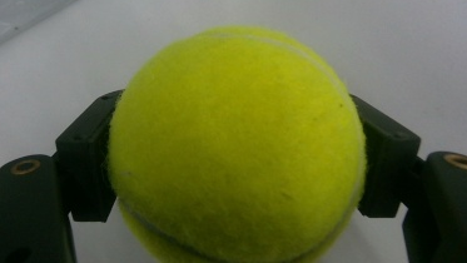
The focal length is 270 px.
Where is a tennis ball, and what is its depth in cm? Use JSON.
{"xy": [237, 165], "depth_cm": 5.9}
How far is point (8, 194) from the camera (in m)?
0.059
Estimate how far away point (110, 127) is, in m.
0.074
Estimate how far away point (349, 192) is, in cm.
6.5
